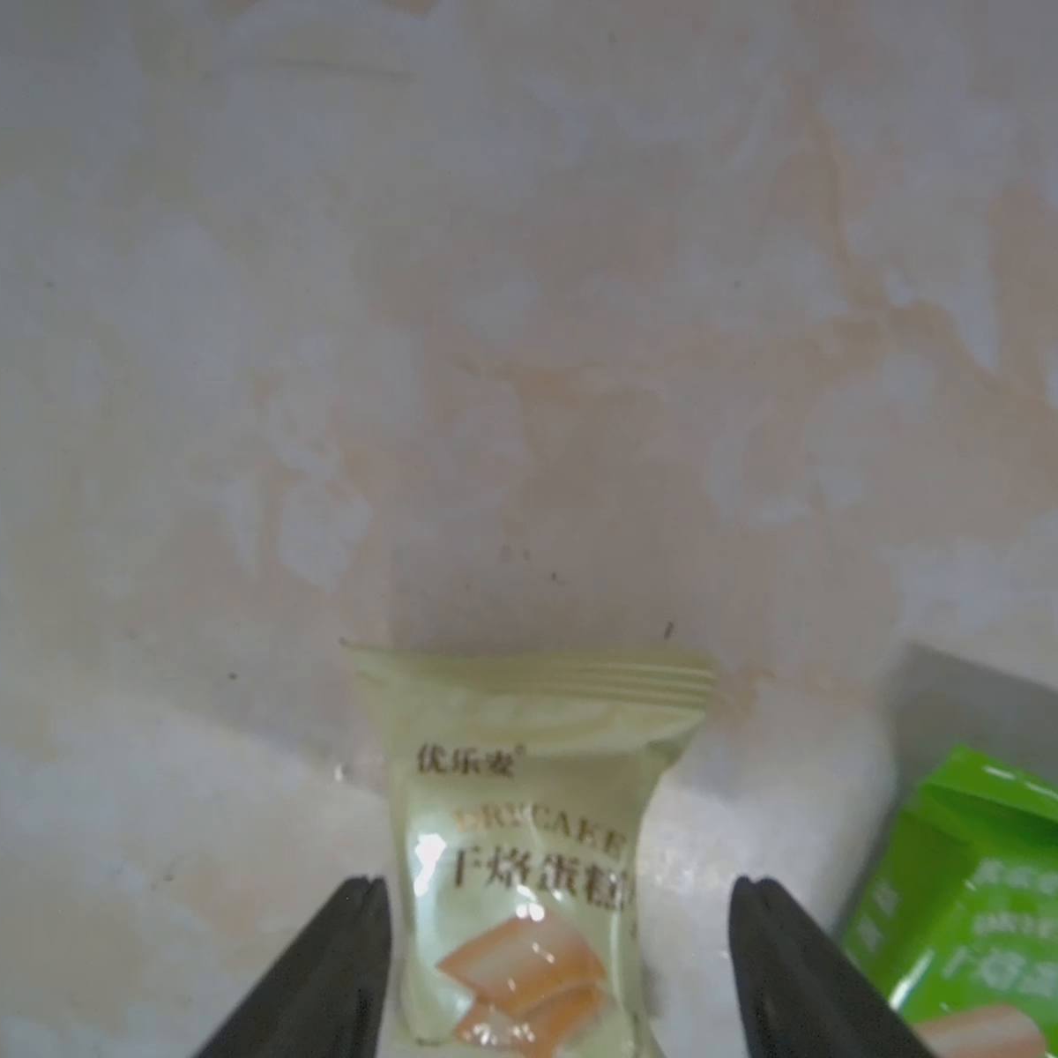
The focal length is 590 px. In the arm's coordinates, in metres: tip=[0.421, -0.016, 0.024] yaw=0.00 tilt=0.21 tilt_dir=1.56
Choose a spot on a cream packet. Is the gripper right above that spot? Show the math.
Cream packet: pixel (532, 747)
Where the gripper would land: (536, 884)
Offset right in the image ≈ 0.000 m
Offset up in the image ≈ 0.024 m
Image right, in the arm's axes = (cos(yaw), sin(yaw)) = (cos(0.00), sin(0.00)) = (1.000, 0.000)
Image up, in the arm's axes = (-sin(yaw), cos(yaw)) = (0.000, 1.000)
Move = offset right * image right + offset up * image up = 0.000 * (1.000, 0.000) + 0.024 * (0.000, 1.000) = (0.000, 0.024) m
Goal = tip + move = (0.421, -0.016) + (0.000, 0.024) = (0.421, 0.008) m
Length of the move = sqrt(0.000^2 + 0.024^2) = 0.024 m
Lined up (within 0.02 m)? 0.024 >= 0.02, so no
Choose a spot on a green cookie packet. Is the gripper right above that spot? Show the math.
Green cookie packet: pixel (1025, 905)
Where the gripper would land: (536, 884)
Offset right in the image ≈ 0.080 m
Offset up in the image ≈ -0.005 m
Image right, in the arm's axes = (cos(yaw), sin(yaw)) = (cos(0.00), sin(0.00)) = (1.000, 0.000)
Image up, in the arm's axes = (-sin(yaw), cos(yaw)) = (0.000, 1.000)
Move = offset right * image right + offset up * image up = 0.080 * (1.000, 0.000) + (-0.005) * (0.000, 1.000) = (0.080, -0.005) m
Goal = tip + move = (0.421, -0.016) + (0.080, -0.005) = (0.501, -0.021) m
Length of the move = sqrt(0.080^2 + (-0.005)^2) = 0.080 m
Lined up (within 0.02 m)? 0.080 >= 0.02, so no
